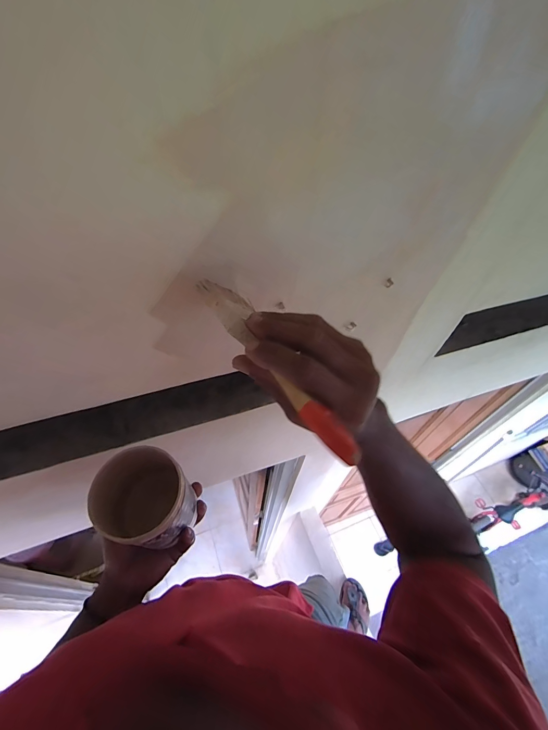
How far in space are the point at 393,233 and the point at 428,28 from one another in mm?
168

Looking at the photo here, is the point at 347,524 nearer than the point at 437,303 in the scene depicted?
No

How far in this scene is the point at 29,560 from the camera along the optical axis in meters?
2.065

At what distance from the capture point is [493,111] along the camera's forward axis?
295 mm

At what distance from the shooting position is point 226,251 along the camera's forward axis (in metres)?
0.305

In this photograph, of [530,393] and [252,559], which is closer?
[530,393]

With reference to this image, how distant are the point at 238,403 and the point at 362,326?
0.242m

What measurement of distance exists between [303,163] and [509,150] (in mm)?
233

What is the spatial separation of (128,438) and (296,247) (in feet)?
1.262

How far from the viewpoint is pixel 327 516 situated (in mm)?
2578

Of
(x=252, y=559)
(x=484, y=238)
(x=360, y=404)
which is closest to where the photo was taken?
(x=360, y=404)

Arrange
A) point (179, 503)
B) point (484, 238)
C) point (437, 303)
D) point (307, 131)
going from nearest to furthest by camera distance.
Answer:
1. point (307, 131)
2. point (179, 503)
3. point (484, 238)
4. point (437, 303)

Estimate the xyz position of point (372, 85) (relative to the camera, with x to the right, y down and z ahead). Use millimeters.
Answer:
(75, -215, 247)

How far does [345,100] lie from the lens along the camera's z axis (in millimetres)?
248

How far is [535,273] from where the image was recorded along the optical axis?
1.761 ft

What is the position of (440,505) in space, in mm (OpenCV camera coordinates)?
(176, 149, 341)

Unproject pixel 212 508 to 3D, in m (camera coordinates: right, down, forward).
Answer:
(-0.501, 1.165, 2.612)

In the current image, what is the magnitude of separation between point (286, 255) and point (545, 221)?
372 mm

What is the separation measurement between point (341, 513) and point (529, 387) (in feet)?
5.425

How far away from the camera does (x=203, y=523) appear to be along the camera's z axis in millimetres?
2565

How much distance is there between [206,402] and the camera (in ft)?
1.828

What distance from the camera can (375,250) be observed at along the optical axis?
37.9 cm
